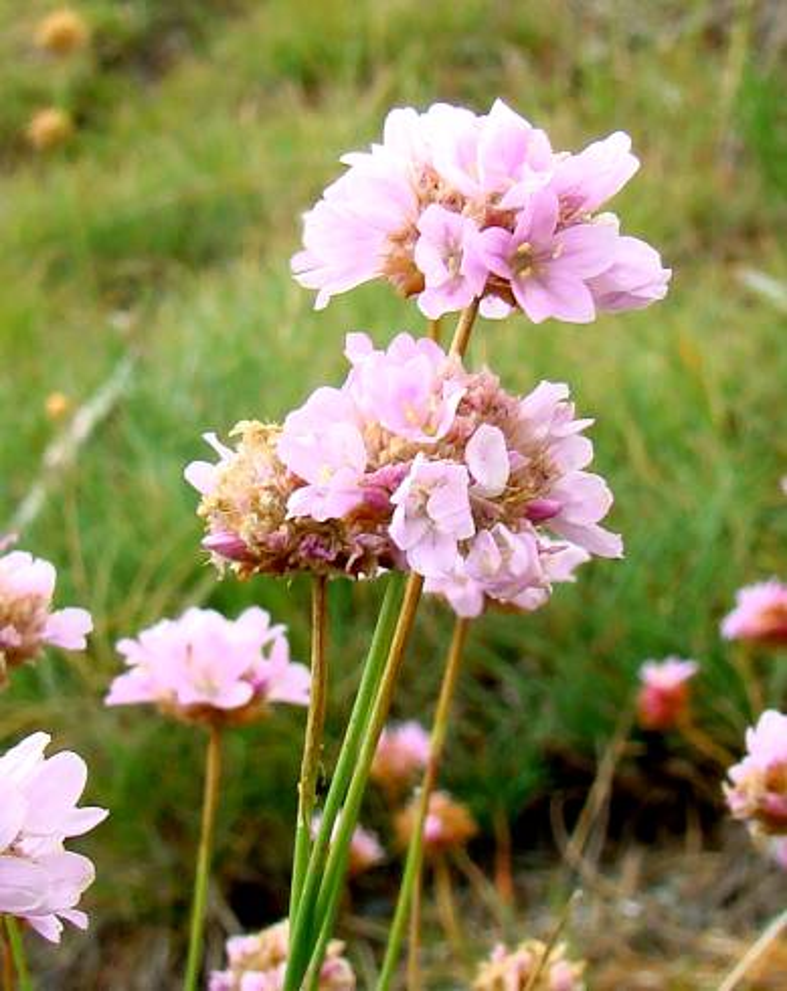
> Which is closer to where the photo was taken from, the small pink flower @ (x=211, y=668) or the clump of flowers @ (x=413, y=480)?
clump of flowers
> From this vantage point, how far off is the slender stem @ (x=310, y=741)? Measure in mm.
205
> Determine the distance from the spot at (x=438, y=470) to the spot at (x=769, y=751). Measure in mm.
62
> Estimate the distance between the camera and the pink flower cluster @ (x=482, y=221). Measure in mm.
201
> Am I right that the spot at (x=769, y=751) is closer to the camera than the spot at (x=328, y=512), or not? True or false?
false
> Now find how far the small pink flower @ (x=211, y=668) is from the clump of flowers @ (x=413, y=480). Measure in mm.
59
